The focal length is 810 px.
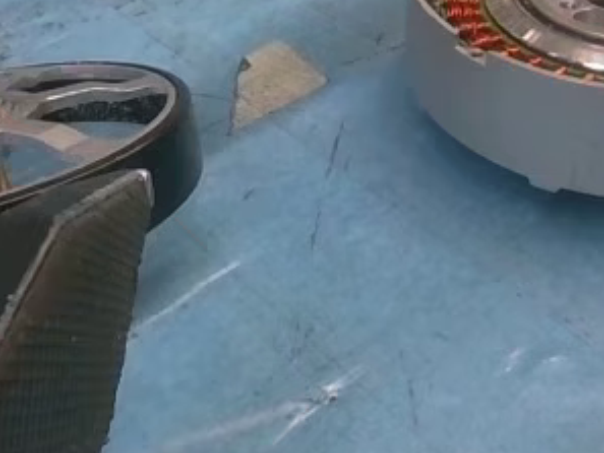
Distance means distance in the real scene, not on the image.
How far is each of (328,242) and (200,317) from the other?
0.03m

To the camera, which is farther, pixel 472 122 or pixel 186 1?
pixel 186 1

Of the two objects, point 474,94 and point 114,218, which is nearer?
point 114,218

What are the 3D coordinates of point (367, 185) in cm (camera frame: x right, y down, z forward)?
(1.4, -0.9, 16.7)

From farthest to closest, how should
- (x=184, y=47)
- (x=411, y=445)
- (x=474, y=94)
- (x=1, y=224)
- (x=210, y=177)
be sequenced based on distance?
(x=184, y=47) → (x=210, y=177) → (x=474, y=94) → (x=411, y=445) → (x=1, y=224)

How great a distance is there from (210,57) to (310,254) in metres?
0.07

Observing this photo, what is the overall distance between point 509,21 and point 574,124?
0.03 metres

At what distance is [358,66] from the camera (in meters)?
0.20

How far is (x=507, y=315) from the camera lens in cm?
14.0

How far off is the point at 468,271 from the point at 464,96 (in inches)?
1.29

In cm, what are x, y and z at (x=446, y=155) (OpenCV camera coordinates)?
(3.1, -1.6, 17.2)

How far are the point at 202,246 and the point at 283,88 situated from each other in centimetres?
5.4

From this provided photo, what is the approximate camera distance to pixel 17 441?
69mm

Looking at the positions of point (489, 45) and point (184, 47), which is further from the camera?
point (184, 47)

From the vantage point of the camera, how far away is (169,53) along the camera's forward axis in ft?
0.68

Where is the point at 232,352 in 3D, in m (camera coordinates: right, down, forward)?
(-0.011, 0.021, 0.139)

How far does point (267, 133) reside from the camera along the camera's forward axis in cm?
18.2

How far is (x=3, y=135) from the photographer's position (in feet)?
0.45

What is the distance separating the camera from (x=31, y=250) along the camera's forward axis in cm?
7.7

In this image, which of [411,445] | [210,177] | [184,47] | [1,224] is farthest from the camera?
[184,47]

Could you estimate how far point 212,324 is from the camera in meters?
0.14

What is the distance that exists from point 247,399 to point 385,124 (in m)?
0.08

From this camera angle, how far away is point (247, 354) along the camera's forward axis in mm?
138
